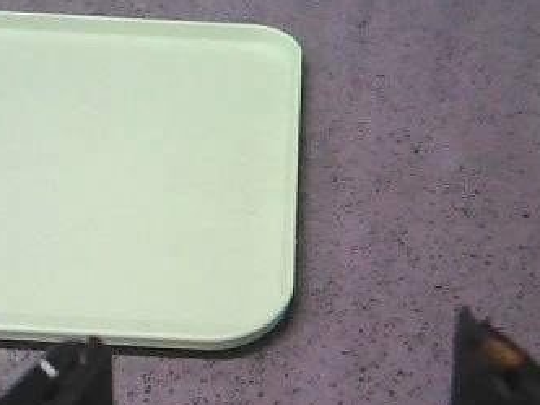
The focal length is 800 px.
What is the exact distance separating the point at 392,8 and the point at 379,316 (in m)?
0.292

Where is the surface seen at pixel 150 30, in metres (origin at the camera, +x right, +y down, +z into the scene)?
(-0.078, -0.113, 0.521)

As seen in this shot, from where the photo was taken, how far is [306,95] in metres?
0.479

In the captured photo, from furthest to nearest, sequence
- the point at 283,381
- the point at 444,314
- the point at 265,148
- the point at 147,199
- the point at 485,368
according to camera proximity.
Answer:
the point at 265,148 > the point at 147,199 > the point at 444,314 > the point at 283,381 > the point at 485,368

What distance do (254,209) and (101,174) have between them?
84 mm

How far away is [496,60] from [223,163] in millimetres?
206

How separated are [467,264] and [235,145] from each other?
14.0cm

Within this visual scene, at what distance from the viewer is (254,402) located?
12.29 inches

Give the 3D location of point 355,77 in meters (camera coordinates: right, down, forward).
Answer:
(0.053, -0.078, 0.496)

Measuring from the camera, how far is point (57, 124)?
0.445m

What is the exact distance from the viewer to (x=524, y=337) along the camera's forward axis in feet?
1.115

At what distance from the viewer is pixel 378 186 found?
0.414 metres

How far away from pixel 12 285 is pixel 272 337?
11.7 cm

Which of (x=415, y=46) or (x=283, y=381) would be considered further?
(x=415, y=46)

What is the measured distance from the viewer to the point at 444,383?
32.2 cm

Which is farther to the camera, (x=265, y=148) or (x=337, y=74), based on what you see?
(x=337, y=74)

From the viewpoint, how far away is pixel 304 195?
0.407 m

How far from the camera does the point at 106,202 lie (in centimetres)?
39.7

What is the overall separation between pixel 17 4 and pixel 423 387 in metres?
0.401

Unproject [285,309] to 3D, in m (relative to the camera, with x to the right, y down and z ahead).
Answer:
(0.006, 0.045, 0.335)

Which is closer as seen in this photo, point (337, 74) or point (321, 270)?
point (321, 270)

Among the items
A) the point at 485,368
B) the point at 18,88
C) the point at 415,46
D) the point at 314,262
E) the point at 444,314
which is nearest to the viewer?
the point at 485,368

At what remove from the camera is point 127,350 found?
330mm
